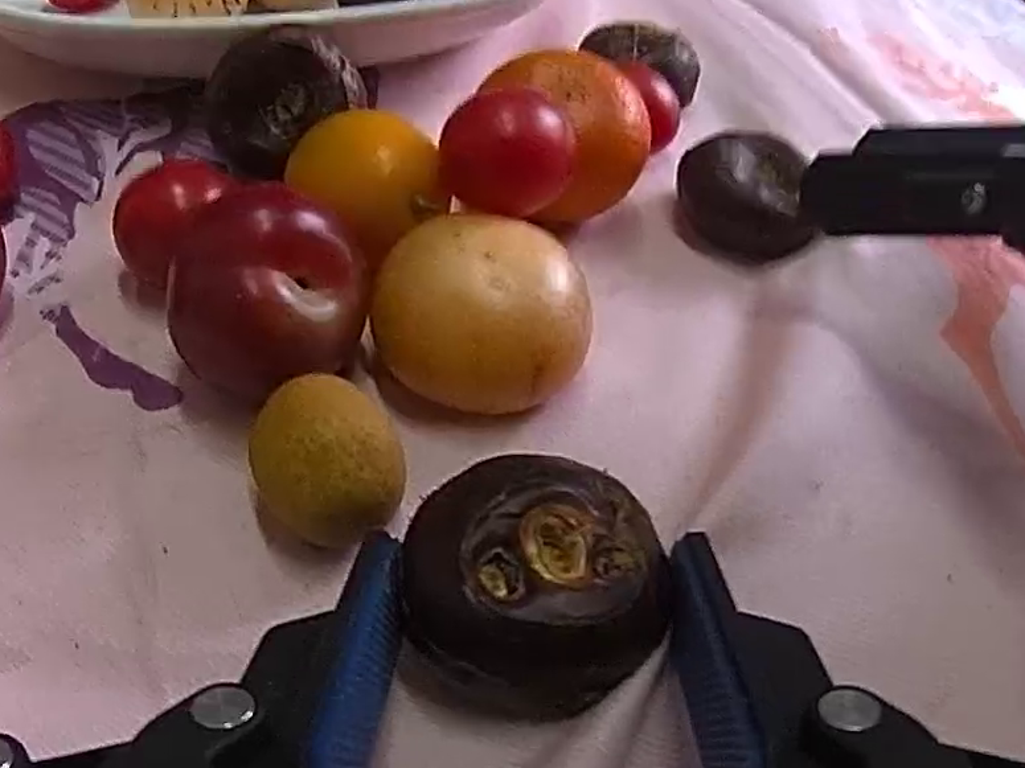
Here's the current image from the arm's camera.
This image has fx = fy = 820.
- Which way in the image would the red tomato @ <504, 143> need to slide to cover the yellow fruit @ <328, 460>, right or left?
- Left.
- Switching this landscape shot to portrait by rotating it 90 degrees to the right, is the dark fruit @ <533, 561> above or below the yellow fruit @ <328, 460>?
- Below.
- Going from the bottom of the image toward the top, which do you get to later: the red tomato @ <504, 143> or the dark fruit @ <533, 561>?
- The red tomato.
